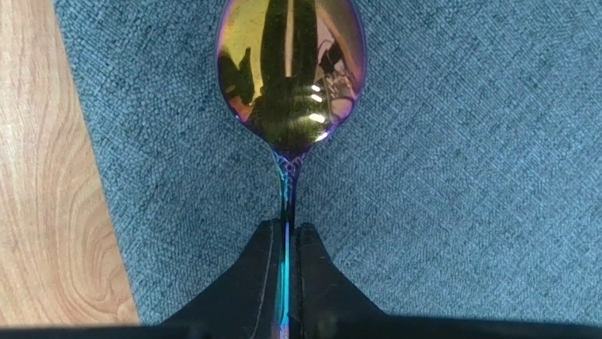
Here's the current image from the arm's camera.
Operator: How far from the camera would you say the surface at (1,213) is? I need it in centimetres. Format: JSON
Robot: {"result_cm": 13.2}
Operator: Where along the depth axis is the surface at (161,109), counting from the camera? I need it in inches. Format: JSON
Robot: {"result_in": 5.2}
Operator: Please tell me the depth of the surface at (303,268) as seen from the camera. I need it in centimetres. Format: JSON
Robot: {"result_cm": 10.3}
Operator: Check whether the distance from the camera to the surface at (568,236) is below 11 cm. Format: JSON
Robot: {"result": false}
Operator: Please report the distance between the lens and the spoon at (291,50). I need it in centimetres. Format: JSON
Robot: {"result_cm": 10.7}
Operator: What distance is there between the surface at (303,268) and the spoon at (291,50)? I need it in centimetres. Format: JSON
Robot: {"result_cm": 4.5}
